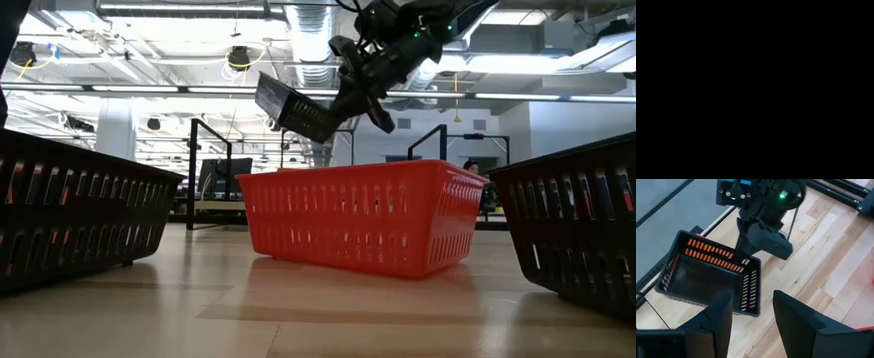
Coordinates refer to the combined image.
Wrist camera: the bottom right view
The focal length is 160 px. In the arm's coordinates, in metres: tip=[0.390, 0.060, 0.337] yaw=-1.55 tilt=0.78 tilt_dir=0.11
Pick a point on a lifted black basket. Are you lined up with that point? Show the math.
Lifted black basket: pixel (709, 279)
Going straight down, the gripper lands at: (754, 331)
Gap right in the picture ≈ -0.080 m
Gap up in the picture ≈ 0.082 m
Picture right, in the arm's axes = (cos(yaw), sin(yaw)) = (cos(-1.55), sin(-1.55)) = (0.021, -1.000)
Picture up, in the arm's axes = (-sin(yaw), cos(yaw)) = (1.000, 0.021)
Move = gap right × picture right + gap up × picture up = -0.080 × (0.021, -1.000) + 0.082 × (1.000, 0.021) = (0.080, 0.082) m
New position = tip + move = (0.390, 0.060) + (0.080, 0.082) = (0.470, 0.142) m
Length of the move = √(0.080² + 0.082²) = 0.115 m
Lined up (within 0.02 m)? 0.115 ≥ 0.02, so no
